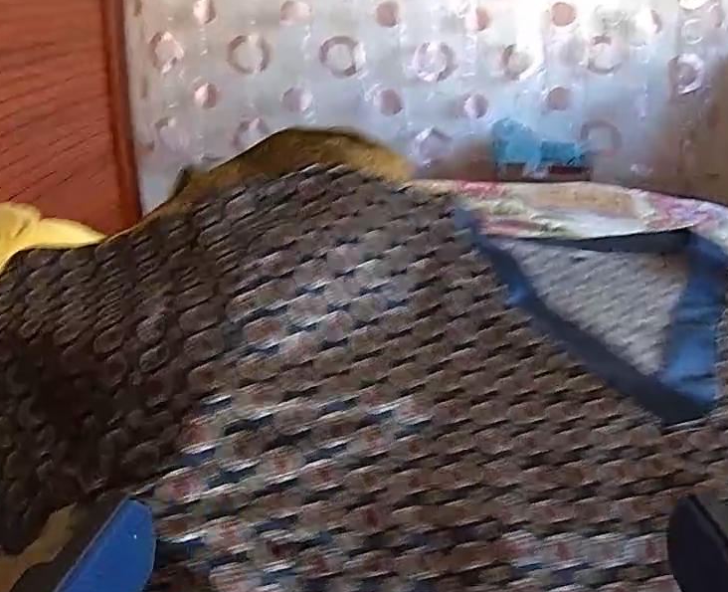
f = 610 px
Operator: closer one? the surface at x=445, y=490 / the surface at x=526, y=168
Robot: The surface at x=445, y=490
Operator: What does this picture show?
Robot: A patterned garment with a blue-trimmed neckline lies spread out in front of a gripper, with other fabrics and a wall covering with circles behind it.
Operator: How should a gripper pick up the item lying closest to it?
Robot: Pinch a fold of the cloth gently and lift it slowly so it doesn't snag or stretch.
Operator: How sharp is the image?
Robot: Somewhat blurry
Operator: what is distance of the surface at x=678, y=491 to the camera
Write numbers in words.
Robot: Twenty-four centimetres
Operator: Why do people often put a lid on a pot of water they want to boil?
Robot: The lid traps heat, so the water boils sooner.
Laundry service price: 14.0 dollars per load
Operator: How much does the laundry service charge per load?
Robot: 14.0 dollars
Operator: Are the camera and the patterned shirt at x=424, y=458 separated by more than 20 centimetres?
Robot: Yes
